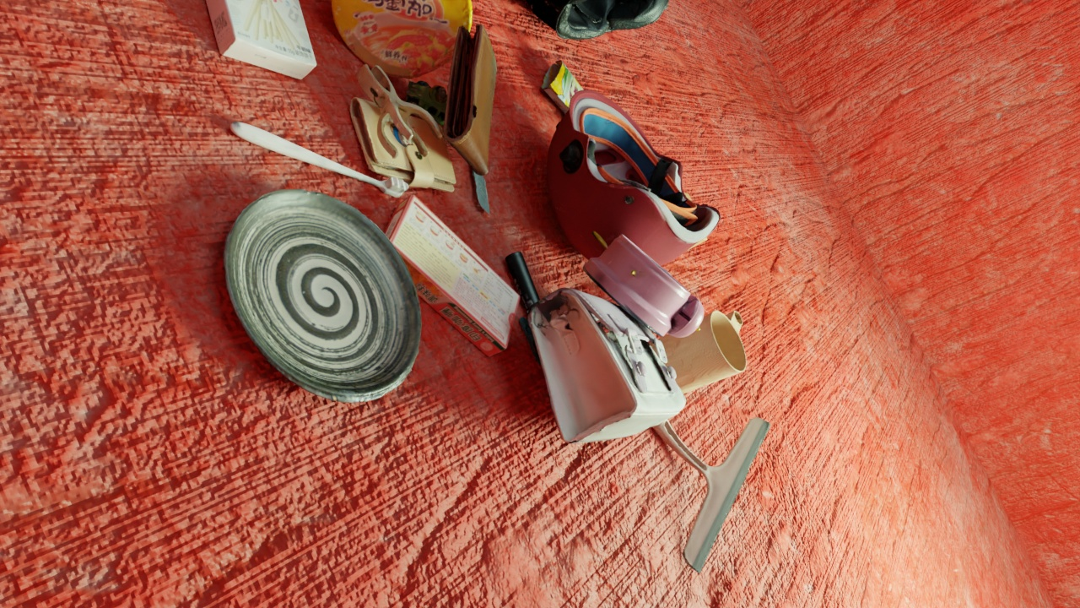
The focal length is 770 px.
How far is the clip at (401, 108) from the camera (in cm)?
75.2
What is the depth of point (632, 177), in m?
0.900
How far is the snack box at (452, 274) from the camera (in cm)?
74.2
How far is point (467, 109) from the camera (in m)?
0.773
